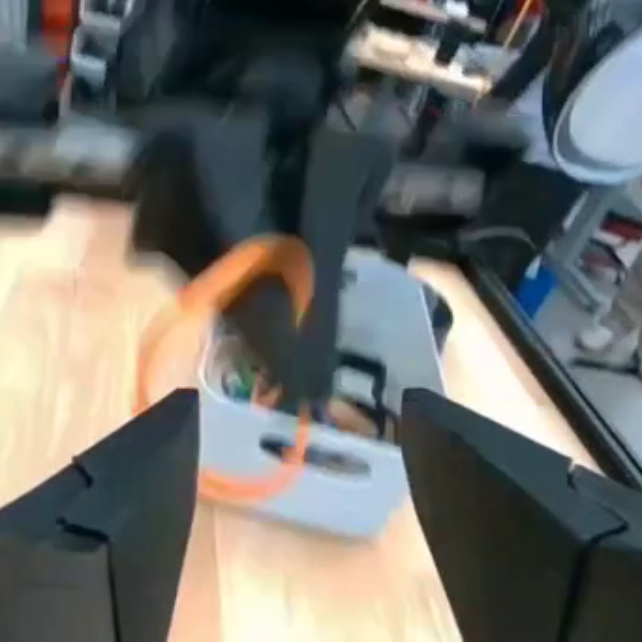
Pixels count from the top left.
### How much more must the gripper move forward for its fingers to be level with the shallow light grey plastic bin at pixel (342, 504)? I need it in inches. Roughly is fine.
Approximately 7 in.

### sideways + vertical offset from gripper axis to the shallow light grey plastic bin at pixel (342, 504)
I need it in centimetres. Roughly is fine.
Move 4 cm right and 15 cm down.

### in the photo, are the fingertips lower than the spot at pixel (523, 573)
No.

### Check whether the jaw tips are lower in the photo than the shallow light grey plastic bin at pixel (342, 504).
No.

